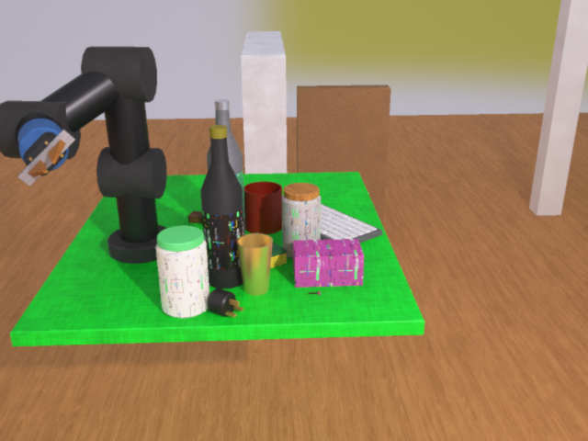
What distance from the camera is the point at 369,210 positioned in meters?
1.517

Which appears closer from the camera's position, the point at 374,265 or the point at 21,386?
the point at 374,265

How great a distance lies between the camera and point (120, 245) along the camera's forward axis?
4.124 ft

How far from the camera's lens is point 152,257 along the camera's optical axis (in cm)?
126.1

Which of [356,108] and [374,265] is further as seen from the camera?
[356,108]

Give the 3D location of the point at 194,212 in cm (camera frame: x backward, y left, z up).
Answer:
(-146.7, 23.7, 1.9)

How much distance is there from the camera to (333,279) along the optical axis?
116.2 cm

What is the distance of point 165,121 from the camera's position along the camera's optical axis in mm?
5566

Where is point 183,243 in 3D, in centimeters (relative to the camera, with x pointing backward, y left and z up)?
(-101.1, 18.1, -3.8)

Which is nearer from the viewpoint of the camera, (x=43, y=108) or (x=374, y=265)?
(x=43, y=108)

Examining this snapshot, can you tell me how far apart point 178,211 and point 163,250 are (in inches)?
19.81

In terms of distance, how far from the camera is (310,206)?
1220 millimetres

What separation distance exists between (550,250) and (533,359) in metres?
0.999

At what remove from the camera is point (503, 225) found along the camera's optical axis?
3.371 m

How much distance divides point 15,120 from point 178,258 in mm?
372

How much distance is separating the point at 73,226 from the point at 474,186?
8.033 feet

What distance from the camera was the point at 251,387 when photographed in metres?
2.109

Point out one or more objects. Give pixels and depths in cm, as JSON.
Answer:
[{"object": "jar", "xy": [299, 214], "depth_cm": 122.1}, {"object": "bottle", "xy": [221, 214], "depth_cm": 110.2}]
